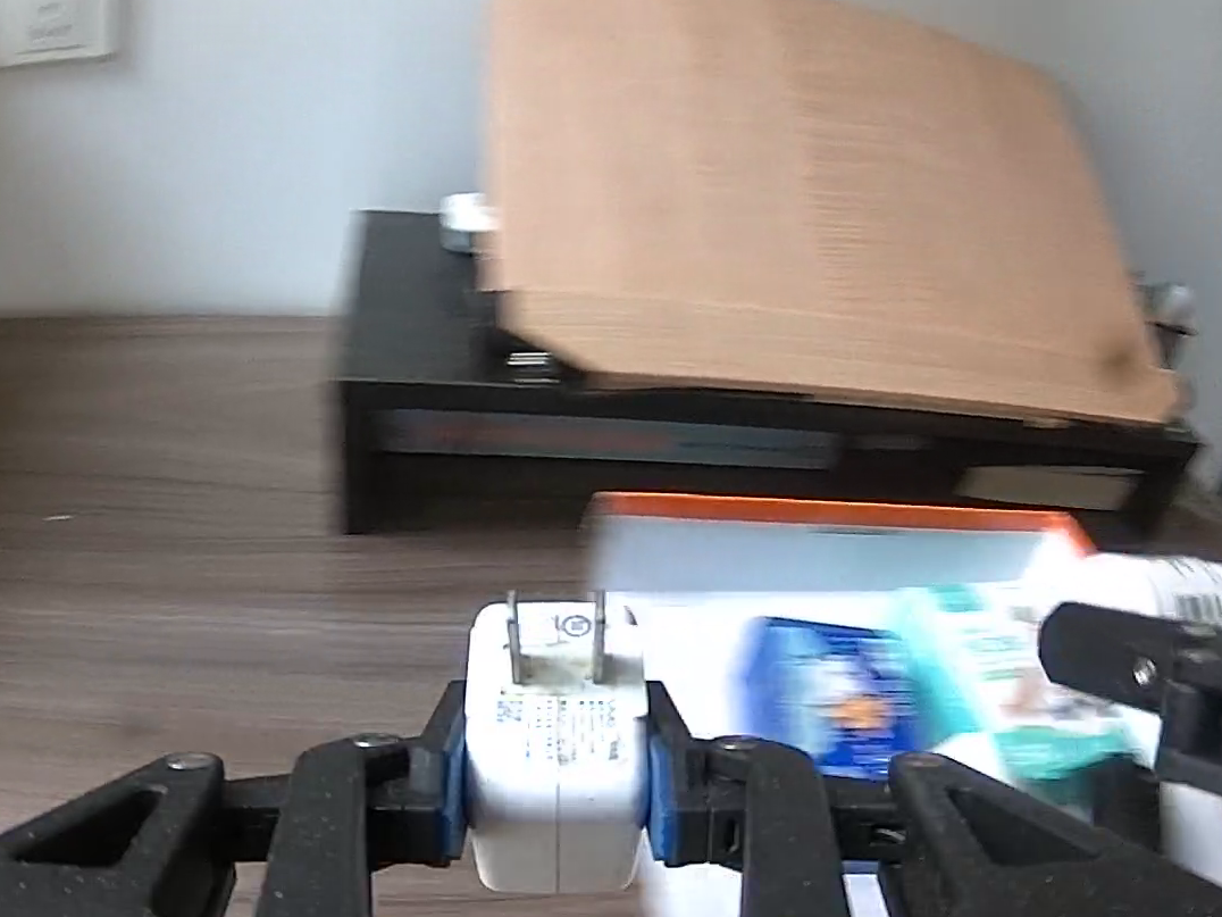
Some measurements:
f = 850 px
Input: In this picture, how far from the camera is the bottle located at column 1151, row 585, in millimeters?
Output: Estimated at 136 mm.
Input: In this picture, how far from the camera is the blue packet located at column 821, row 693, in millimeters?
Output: Estimated at 268 mm.
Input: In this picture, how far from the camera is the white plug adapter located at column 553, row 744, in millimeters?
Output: Estimated at 114 mm.
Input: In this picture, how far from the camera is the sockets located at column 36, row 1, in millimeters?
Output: Estimated at 346 mm.
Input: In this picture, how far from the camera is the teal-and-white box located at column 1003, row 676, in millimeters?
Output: Estimated at 285 mm.
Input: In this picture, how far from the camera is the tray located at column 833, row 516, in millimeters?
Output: Estimated at 331 mm.
